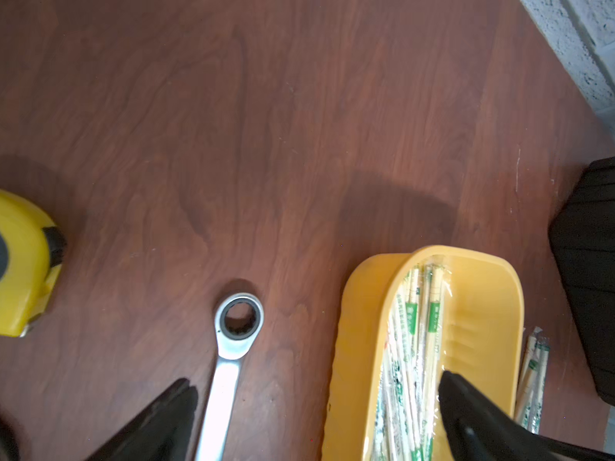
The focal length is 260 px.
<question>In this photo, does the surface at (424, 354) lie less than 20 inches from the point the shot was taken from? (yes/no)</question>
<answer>yes</answer>
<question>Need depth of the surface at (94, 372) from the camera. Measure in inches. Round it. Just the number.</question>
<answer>6</answer>
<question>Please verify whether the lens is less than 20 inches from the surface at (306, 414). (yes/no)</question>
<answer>yes</answer>
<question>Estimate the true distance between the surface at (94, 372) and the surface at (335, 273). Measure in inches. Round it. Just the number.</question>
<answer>6</answer>
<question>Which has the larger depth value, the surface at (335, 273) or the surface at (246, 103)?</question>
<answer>surface at (335, 273)</answer>
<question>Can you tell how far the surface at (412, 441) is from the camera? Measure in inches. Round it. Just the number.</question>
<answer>9</answer>
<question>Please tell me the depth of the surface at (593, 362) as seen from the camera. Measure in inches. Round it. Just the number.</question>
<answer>16</answer>
